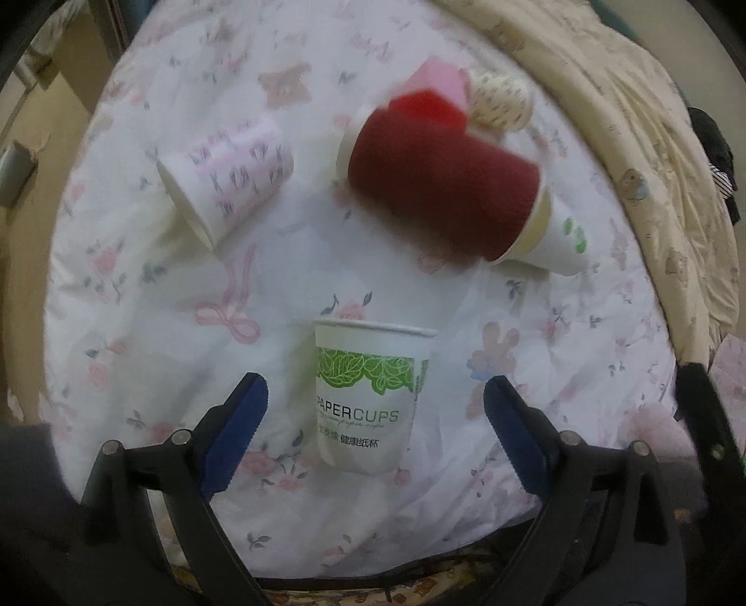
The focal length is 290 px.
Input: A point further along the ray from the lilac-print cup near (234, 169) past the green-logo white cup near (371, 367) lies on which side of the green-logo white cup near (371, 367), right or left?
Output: right
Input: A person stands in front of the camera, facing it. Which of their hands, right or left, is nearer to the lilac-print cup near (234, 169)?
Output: right
